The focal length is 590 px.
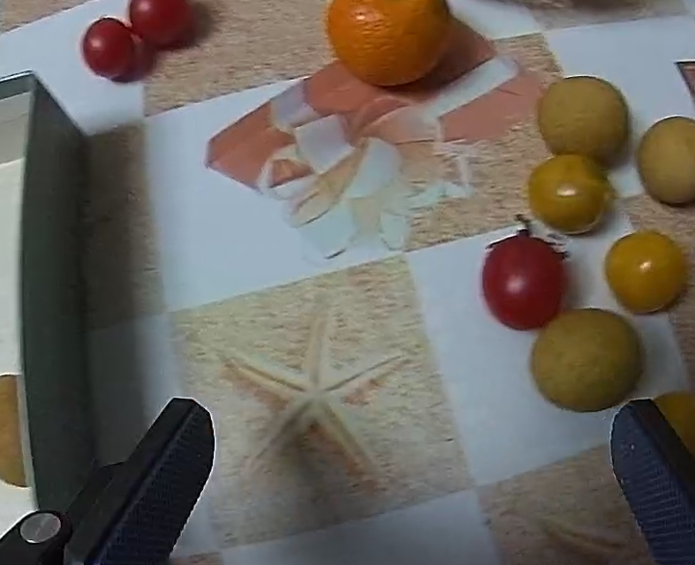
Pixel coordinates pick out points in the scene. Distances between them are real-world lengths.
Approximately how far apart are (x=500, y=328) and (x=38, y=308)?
0.116 meters

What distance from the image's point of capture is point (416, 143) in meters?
0.167

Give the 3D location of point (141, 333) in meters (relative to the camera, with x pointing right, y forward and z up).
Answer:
(-0.056, 0.155, -0.014)

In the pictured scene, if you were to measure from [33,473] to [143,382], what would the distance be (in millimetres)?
45

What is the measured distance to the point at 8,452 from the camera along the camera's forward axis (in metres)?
0.121

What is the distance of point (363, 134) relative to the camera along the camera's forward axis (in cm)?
16.9

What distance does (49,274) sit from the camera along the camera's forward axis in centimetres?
13.9

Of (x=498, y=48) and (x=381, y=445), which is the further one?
(x=498, y=48)

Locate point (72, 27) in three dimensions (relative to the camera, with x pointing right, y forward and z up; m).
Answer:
(-0.105, 0.189, 0.092)

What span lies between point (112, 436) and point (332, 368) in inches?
2.47

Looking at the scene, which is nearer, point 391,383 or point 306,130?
point 391,383

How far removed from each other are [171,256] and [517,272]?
0.304 feet

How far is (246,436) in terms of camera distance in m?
0.145

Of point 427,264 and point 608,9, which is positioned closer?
point 427,264

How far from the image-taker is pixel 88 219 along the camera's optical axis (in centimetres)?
16.6

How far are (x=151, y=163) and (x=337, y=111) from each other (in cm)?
5.8

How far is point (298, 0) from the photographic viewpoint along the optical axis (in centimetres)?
18.7

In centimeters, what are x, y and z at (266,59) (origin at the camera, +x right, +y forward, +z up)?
(-2.7, 17.9, 7.1)

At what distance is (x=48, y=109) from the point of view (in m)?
0.146

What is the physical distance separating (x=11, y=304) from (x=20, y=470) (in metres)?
0.054

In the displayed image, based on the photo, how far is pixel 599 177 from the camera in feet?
0.467
